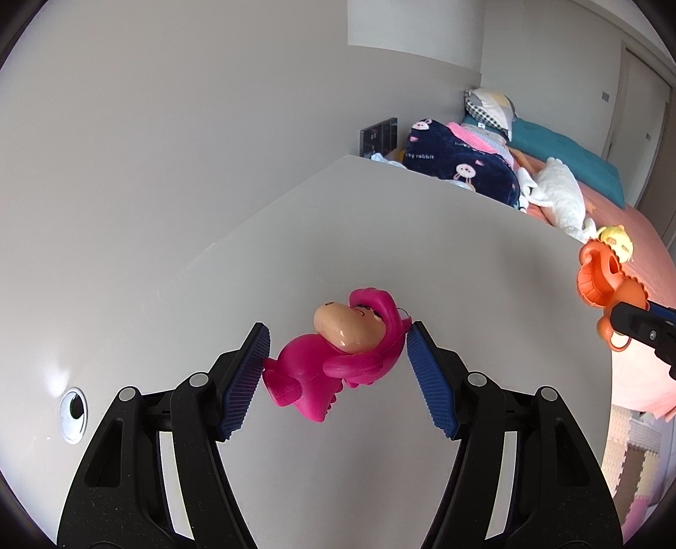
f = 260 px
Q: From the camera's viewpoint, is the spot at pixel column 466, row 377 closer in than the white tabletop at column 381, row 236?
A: yes
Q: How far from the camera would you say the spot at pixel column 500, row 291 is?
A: approx. 23.7 centimetres
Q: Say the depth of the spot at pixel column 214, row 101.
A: approx. 20.8 centimetres
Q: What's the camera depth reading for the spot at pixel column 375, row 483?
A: approx. 13.3 centimetres
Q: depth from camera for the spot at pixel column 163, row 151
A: approx. 19.1 centimetres
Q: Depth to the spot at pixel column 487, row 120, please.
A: approx. 129.8 centimetres
